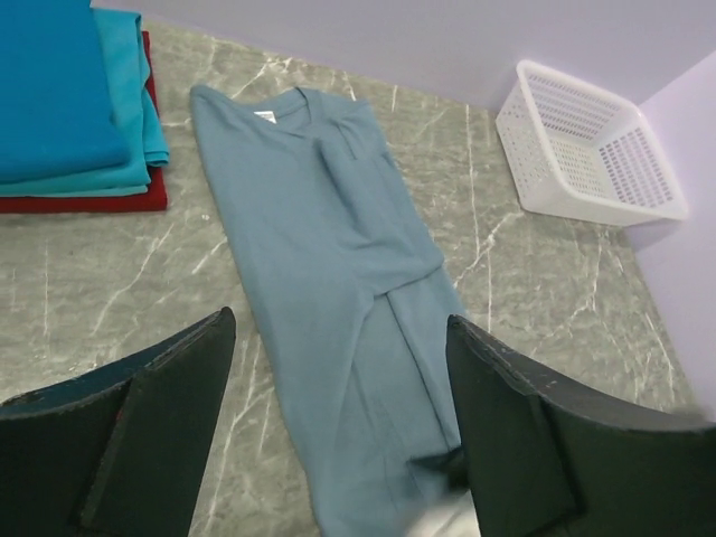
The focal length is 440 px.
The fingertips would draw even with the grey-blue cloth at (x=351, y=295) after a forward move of 0.218 m.
